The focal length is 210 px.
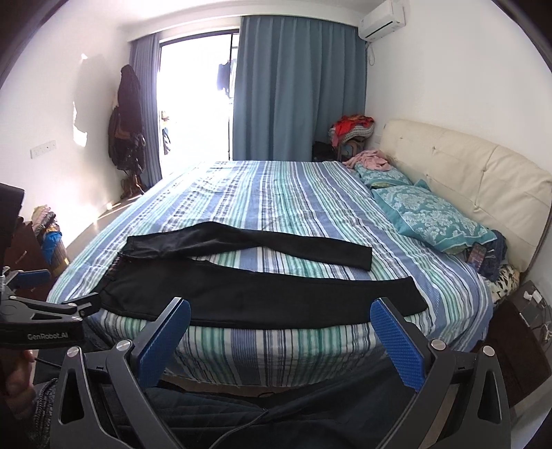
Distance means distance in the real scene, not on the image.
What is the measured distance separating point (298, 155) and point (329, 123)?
65.1 centimetres

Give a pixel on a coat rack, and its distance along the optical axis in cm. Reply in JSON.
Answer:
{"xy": [127, 127], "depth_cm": 177.7}

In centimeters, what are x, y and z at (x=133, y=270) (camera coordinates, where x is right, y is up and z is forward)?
(-44.6, -10.0, 53.9)

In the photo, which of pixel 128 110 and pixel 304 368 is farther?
pixel 128 110

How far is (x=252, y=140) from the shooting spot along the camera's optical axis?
2519 mm

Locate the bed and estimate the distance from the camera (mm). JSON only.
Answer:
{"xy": [276, 193], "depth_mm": 1210}

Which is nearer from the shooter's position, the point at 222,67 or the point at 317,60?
the point at 317,60

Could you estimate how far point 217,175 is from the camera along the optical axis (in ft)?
4.865

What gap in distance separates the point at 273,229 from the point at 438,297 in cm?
64.8

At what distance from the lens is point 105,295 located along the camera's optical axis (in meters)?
0.436

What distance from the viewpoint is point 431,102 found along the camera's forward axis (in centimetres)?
108.9

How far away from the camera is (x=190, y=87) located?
2563 mm

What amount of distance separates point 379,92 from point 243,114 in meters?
1.706

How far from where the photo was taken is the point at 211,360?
41.1 cm

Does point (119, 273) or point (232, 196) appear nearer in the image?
point (119, 273)

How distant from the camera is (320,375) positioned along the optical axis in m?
0.475

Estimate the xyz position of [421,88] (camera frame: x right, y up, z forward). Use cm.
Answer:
(120.6, 126.0, 116.2)

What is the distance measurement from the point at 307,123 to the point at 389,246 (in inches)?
83.66

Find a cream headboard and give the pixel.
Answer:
[465,165]

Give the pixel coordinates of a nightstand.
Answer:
(518, 327)

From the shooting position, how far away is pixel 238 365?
424 mm
